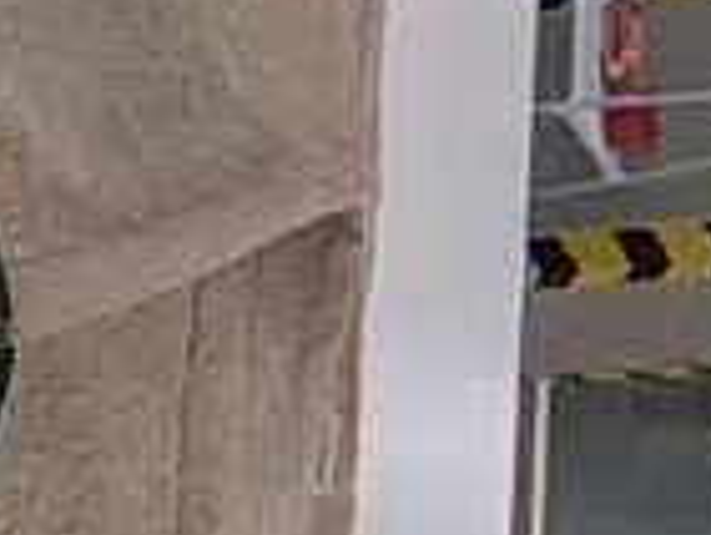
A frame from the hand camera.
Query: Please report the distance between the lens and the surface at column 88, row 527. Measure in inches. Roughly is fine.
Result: about 11 inches
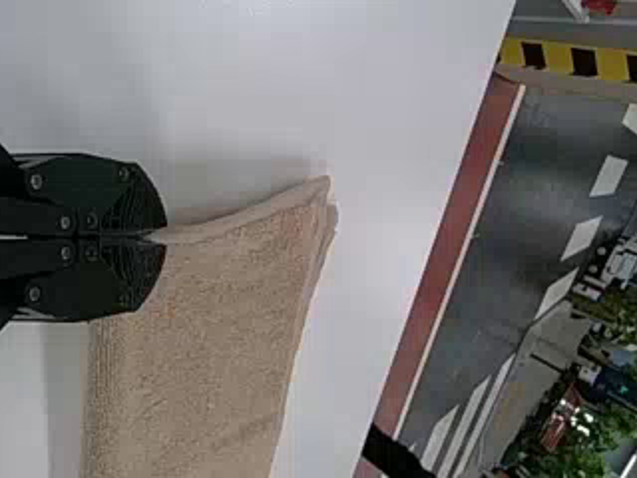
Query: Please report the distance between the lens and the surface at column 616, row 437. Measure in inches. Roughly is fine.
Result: about 431 inches
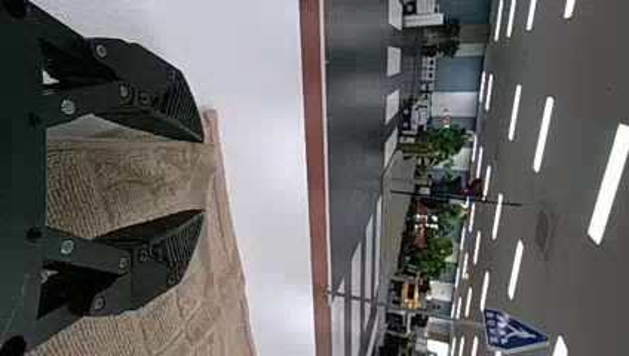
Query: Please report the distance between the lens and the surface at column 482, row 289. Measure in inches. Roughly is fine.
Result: about 358 inches
